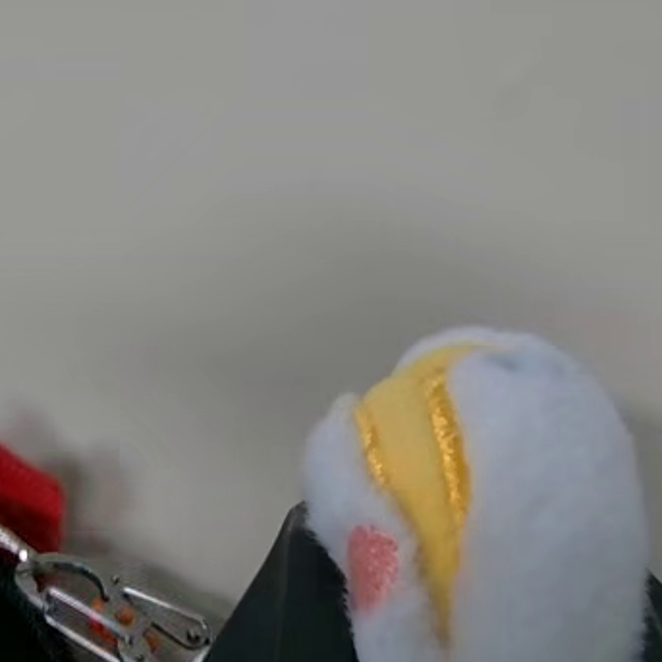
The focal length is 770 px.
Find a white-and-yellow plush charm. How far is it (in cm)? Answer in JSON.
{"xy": [475, 510], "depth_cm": 6.3}
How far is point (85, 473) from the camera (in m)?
0.113
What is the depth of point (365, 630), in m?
0.065
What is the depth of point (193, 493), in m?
0.112
